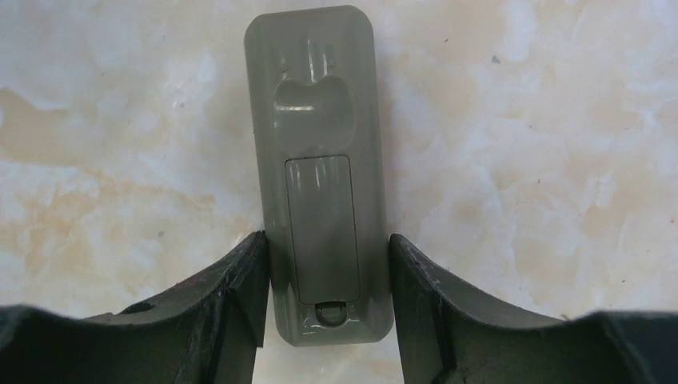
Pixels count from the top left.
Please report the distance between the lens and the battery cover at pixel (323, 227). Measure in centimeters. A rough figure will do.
13
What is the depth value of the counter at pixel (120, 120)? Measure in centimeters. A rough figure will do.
15
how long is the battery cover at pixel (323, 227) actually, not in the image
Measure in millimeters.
55
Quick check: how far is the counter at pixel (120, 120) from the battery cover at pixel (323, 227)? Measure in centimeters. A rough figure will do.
10
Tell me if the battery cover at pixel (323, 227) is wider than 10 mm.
Yes.
